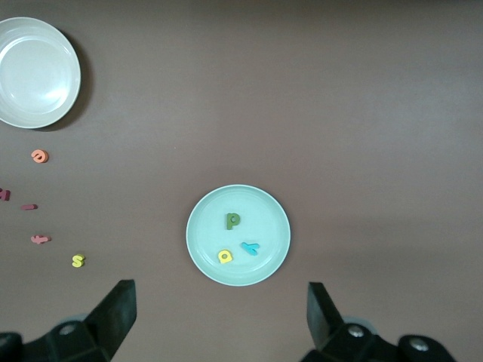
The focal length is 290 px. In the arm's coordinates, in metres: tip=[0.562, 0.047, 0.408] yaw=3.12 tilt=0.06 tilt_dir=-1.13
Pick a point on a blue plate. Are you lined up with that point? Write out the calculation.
Blue plate: pixel (238, 226)
Where the gripper would land: (241, 200)
Error right in the image ≈ -0.006 m
Error up in the image ≈ -0.053 m
Image right, in the arm's axes = (cos(yaw), sin(yaw)) = (cos(3.12), sin(3.12)) = (-1.000, 0.022)
Image up, in the arm's axes = (-sin(yaw), cos(yaw)) = (-0.022, -1.000)
Move = error right * image right + error up * image up = -0.006 * (-1.000, 0.022) + (-0.053) * (-0.022, -1.000) = (0.007, 0.053) m
New position = tip + move = (0.562, 0.047) + (0.007, 0.053) = (0.569, 0.100) m
Length of the move = sqrt(0.007^2 + 0.053^2) = 0.053 m
Lined up (within 0.02 m)? 0.053 >= 0.02, so no
